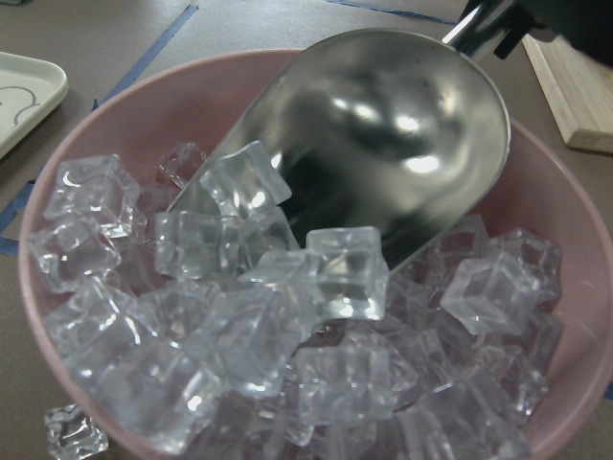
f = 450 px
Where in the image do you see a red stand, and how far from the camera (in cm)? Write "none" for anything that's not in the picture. none
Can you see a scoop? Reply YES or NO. YES
